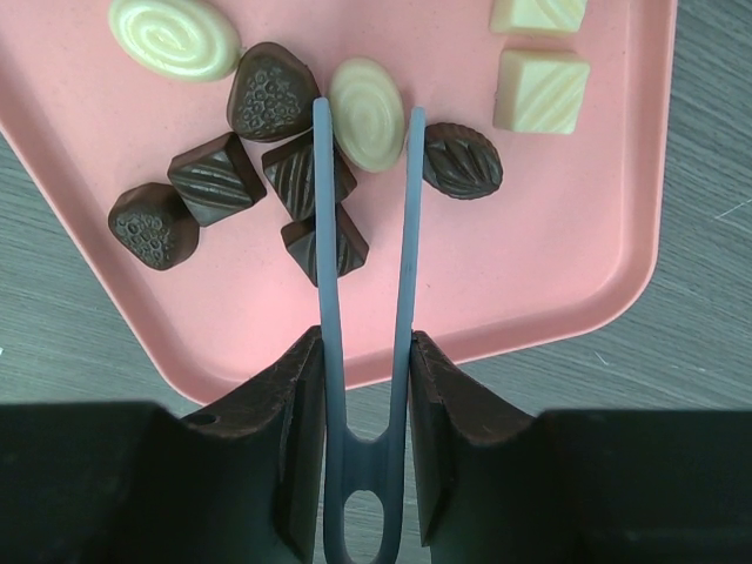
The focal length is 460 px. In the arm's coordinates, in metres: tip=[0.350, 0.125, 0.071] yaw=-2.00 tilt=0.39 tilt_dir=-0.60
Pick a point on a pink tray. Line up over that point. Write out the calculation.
Pink tray: pixel (531, 264)
Going straight down, the gripper lands at: (362, 265)
Gap right in the picture ≈ 0.073 m
Gap up in the picture ≈ -0.002 m
Picture right, in the arm's axes = (cos(yaw), sin(yaw)) = (cos(-2.00), sin(-2.00)) = (-0.416, -0.909)
Picture up, in the arm's axes = (-sin(yaw), cos(yaw)) = (0.909, -0.416)
Move = gap right × picture right + gap up × picture up = 0.073 × (-0.416, -0.909) + (-0.002) × (0.909, -0.416) = (-0.032, -0.066) m
Target = tip + move = (0.350, 0.125) + (-0.032, -0.066) = (0.318, 0.059) m
Length of the move = √((-0.032)² + (-0.066)²) = 0.073 m
Already lined up (within 0.02 m)? 0.073 ≥ 0.02, so no
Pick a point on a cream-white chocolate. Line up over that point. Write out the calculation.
Cream-white chocolate: pixel (183, 40)
Going straight down, the gripper lands at: (362, 265)
Gap right in the picture ≈ -0.053 m
Gap up in the picture ≈ 0.086 m
Picture right, in the arm's axes = (cos(yaw), sin(yaw)) = (cos(-2.00), sin(-2.00)) = (-0.416, -0.909)
Picture up, in the arm's axes = (-sin(yaw), cos(yaw)) = (0.909, -0.416)
Move = gap right × picture right + gap up × picture up = -0.053 × (-0.416, -0.909) + 0.086 × (0.909, -0.416) = (0.100, 0.012) m
Target = tip + move = (0.350, 0.125) + (0.100, 0.012) = (0.450, 0.137) m
Length of the move = √(0.100² + 0.012²) = 0.101 m
Already lined up (within 0.02 m)? 0.101 ≥ 0.02, so no
